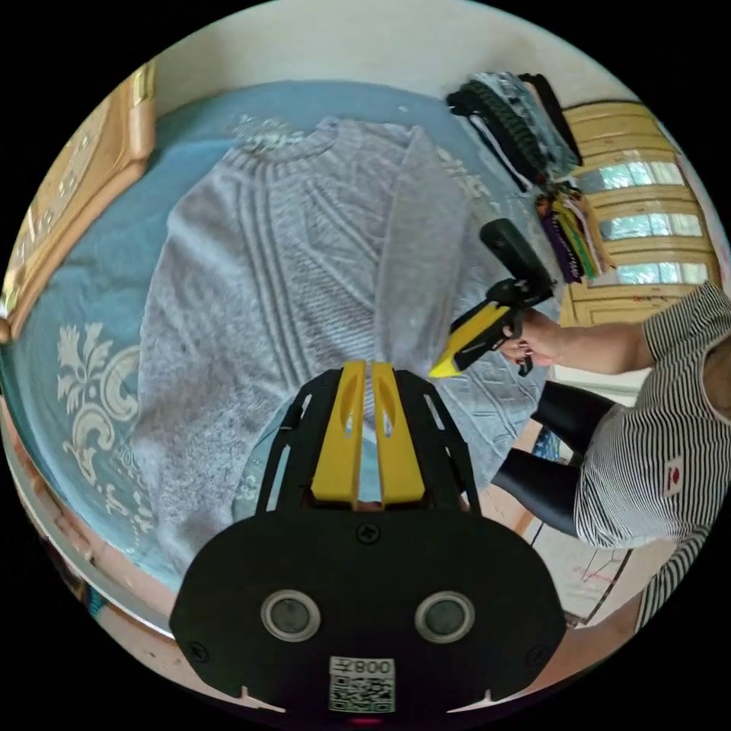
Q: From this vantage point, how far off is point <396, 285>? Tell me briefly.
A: Point <396, 285> has a depth from the camera of 34.1cm.
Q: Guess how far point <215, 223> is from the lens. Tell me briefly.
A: From the lens, point <215, 223> is about 19.5cm away.
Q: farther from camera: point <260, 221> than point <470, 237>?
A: No
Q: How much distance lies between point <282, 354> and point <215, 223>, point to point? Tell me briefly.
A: Going straight from point <282, 354> to point <215, 223> covers 20.5cm.
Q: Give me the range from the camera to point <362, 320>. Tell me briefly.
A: Along the camera's viewing axis, point <362, 320> is 31.2cm out.
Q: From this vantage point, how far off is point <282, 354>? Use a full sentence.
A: From the look of it, point <282, 354> is 26.0cm from the camera.
